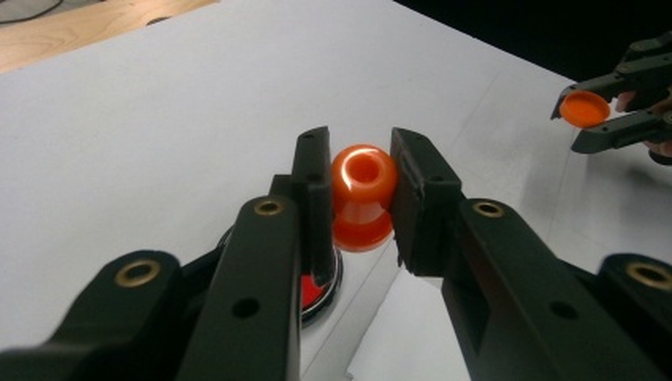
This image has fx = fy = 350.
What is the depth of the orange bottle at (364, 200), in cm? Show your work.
Real size ~ 3.1 cm
Edges: (364, 145), (364, 250)
Size in pixels = 250 - 145 = 105 px
Depth = focal length * real size / size in pixels = 350 * 3.1 / 105 = 10.3 cm
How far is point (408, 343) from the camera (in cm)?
18.0
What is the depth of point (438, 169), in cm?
8.3
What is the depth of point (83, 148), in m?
0.219
